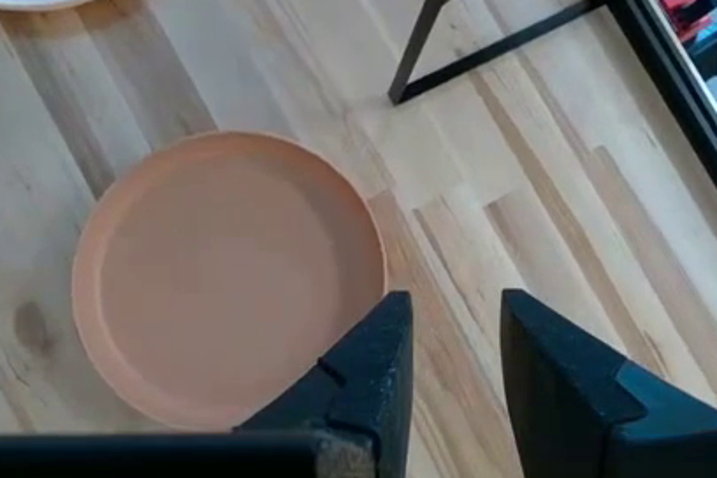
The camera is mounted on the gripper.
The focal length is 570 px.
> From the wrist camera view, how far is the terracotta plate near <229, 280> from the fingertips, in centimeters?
~28.7 centimeters
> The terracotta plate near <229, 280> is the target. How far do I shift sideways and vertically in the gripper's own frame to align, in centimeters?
12.5 centimeters to the left; 11.1 centimeters down
